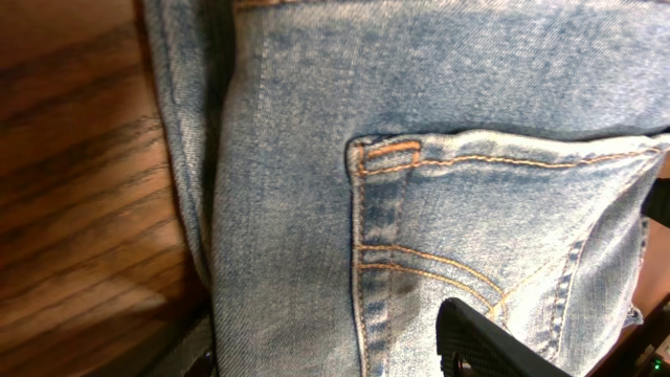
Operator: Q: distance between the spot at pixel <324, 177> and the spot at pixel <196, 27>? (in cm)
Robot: 4.3 cm.
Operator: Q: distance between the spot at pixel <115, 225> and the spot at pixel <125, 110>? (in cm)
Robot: 2.5 cm.
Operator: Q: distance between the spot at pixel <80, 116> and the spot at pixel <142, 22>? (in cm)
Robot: 2.1 cm.
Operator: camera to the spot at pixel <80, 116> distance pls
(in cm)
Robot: 6.3 cm.
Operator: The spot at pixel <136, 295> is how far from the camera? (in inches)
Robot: 3.2 in.
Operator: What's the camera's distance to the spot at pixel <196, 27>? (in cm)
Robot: 6.7 cm.
